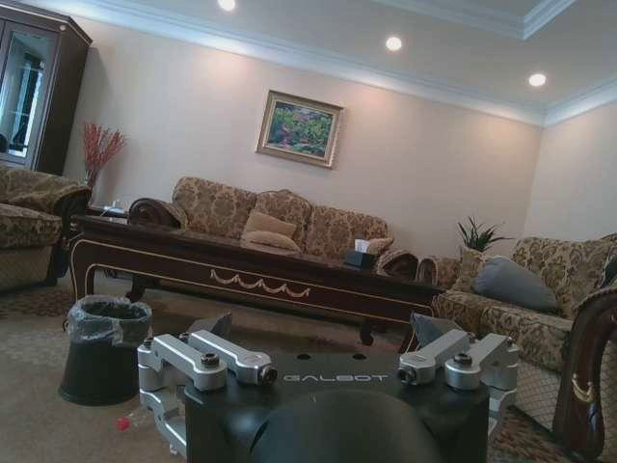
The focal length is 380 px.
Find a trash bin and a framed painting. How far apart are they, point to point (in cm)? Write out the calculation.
Trash bin: at (108, 327), depth: about 110.9 cm
Framed painting: at (301, 125), depth: about 391.4 cm
Gap across the image: about 150.3 cm
Depth gap = 391.4 - 110.9 = 280.5 cm
Distance = sqrt(gap across the image^2 + depth gap^2) = sqrt(150.3^2 + 280.5^2) = 318.2 cm
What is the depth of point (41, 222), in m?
1.982
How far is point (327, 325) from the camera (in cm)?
286.8
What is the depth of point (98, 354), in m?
1.112
